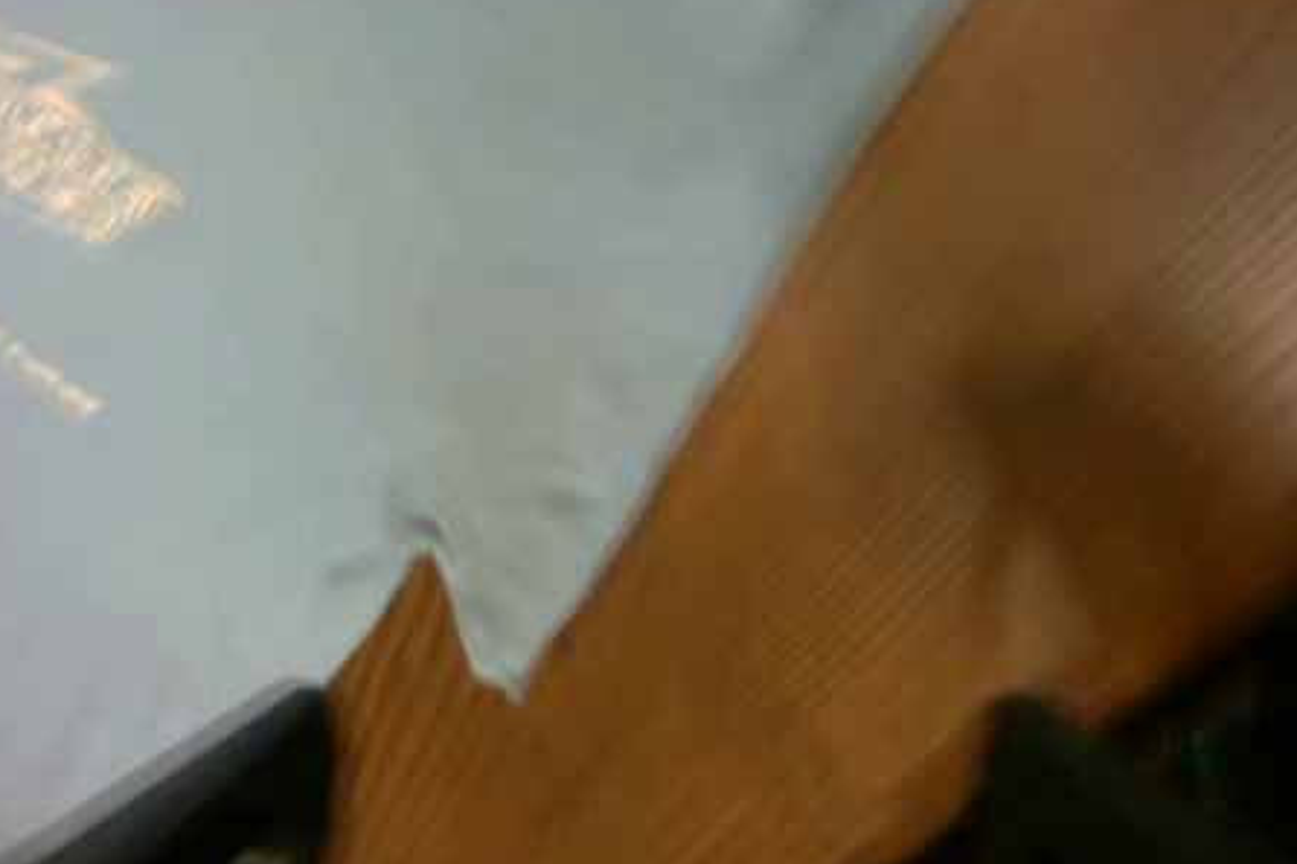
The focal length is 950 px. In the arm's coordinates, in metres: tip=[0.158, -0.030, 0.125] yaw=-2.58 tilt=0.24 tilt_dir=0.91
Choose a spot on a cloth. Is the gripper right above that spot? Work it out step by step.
Cloth: at (283, 178)
Going straight down, the gripper lands at: (797, 259)
Offset right in the picture ≈ -0.128 m
Offset up in the picture ≈ 0.009 m
Picture right, in the arm's axes = (cos(yaw), sin(yaw)) = (cos(-2.58), sin(-2.58)) = (-0.846, -0.533)
Picture up, in the arm's axes = (-sin(yaw), cos(yaw)) = (0.533, -0.846)
Move = offset right × picture right + offset up × picture up = -0.128 × (-0.846, -0.533) + 0.009 × (0.533, -0.846) = (0.113, 0.061) m
New position = tip + move = (0.158, -0.030) + (0.113, 0.061) = (0.271, 0.031) m
Length of the move = √(0.113² + 0.061²) = 0.128 m
Lined up (within 0.02 m)? 0.128 ≥ 0.02, so no
